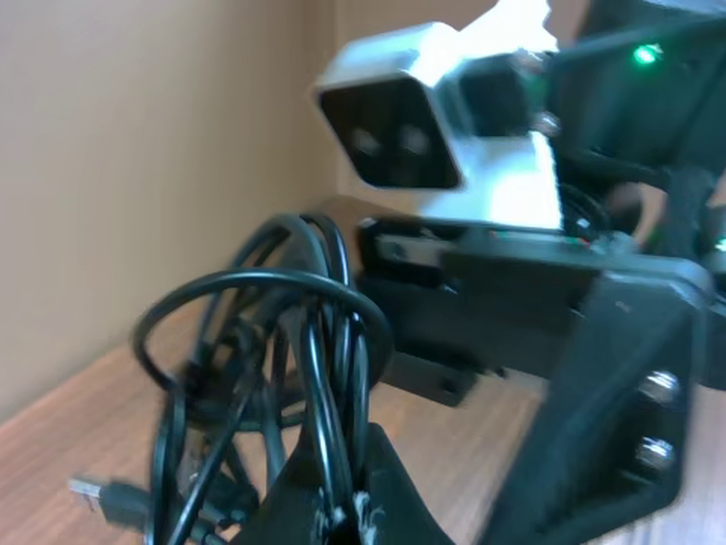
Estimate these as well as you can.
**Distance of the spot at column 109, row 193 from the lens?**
It's about 599 millimetres away.

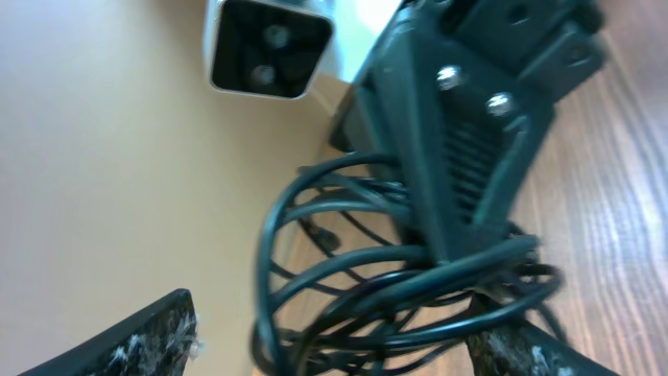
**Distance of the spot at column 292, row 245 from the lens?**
It's about 779 millimetres away.

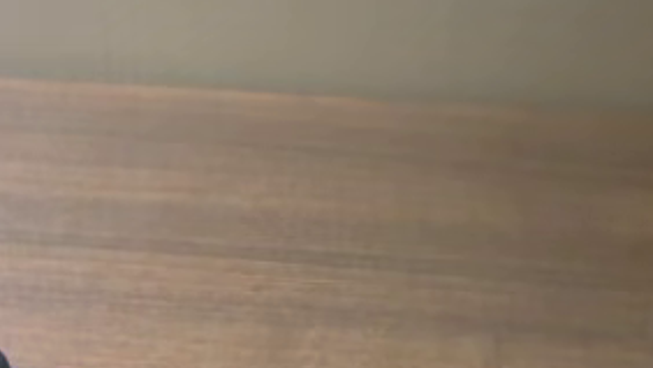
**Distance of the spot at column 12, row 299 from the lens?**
It's about 400 millimetres away.

